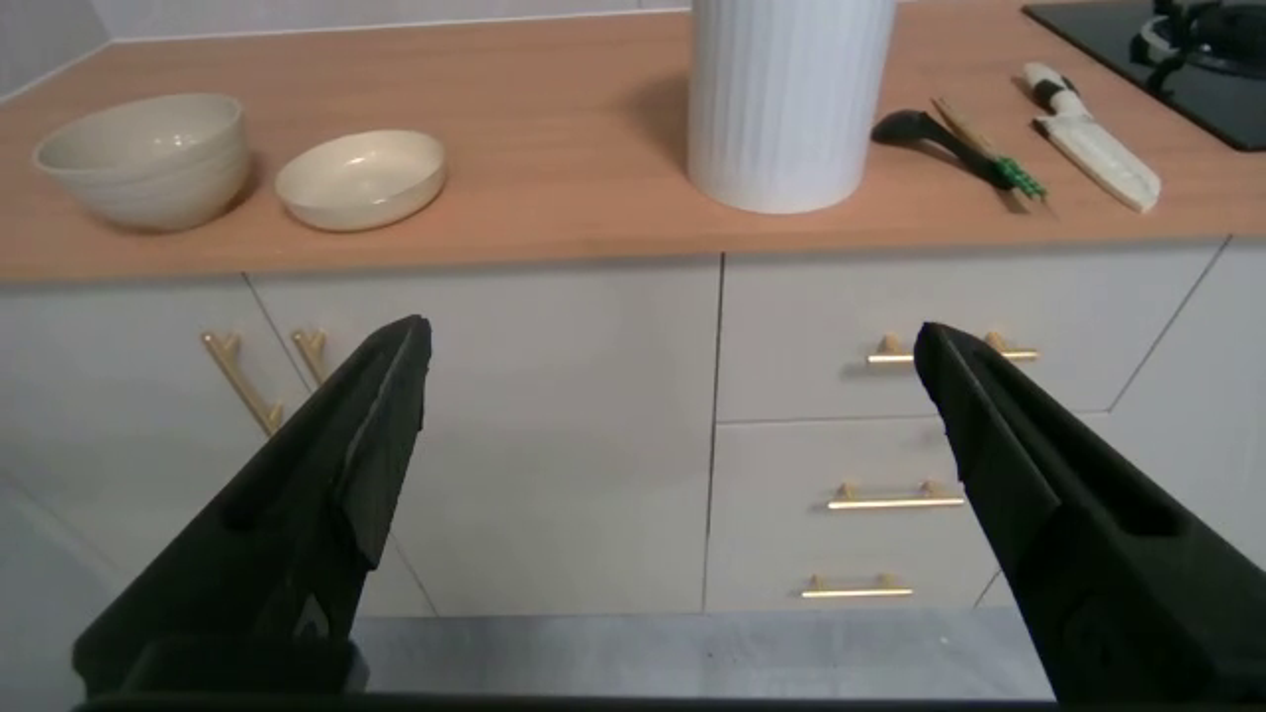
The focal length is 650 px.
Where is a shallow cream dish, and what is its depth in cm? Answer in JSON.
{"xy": [362, 177], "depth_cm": 52.7}
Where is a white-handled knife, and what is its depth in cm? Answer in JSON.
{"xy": [1094, 147], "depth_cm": 50.0}
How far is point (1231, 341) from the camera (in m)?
0.54
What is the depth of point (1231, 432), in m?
0.62
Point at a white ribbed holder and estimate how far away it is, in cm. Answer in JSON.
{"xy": [786, 99], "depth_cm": 40.6}
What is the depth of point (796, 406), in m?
0.59
